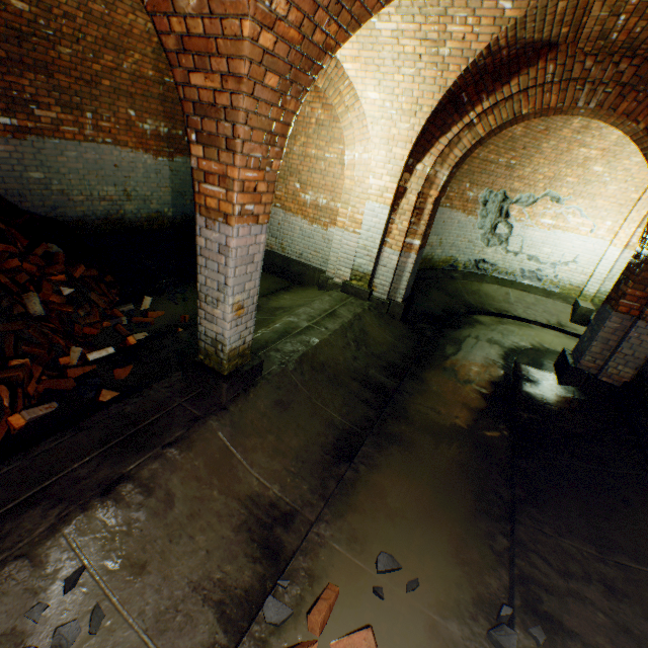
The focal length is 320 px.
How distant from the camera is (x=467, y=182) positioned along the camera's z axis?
818 cm

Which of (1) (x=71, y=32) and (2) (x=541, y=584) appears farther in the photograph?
(1) (x=71, y=32)

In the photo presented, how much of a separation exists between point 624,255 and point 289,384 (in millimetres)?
9963

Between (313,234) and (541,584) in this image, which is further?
(313,234)

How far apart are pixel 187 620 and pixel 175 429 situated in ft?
4.53

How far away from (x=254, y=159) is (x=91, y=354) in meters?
3.50

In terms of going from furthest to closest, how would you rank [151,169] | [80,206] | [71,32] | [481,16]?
[151,169], [80,206], [71,32], [481,16]

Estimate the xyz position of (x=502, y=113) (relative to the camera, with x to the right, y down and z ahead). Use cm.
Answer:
(272, -320, 494)

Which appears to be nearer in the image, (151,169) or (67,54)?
(67,54)

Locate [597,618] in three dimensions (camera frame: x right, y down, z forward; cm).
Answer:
(214, 230, 254)

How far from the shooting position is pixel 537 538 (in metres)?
3.09

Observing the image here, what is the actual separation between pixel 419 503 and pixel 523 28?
546cm

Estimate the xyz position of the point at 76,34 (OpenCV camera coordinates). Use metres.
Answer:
(-3.72, -4.35, 4.87)

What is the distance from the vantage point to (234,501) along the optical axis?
2.80m

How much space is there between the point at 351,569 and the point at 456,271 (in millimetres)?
8595

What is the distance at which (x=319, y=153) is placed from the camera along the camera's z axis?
22.4 ft

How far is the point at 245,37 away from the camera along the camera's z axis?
77.0 inches

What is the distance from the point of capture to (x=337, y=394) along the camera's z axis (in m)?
4.34

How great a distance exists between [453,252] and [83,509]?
31.1 ft

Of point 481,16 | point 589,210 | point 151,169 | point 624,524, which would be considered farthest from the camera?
point 589,210

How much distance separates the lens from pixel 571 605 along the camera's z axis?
2.61 metres

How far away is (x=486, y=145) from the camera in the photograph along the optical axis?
24.4 feet

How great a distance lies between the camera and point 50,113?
520 cm
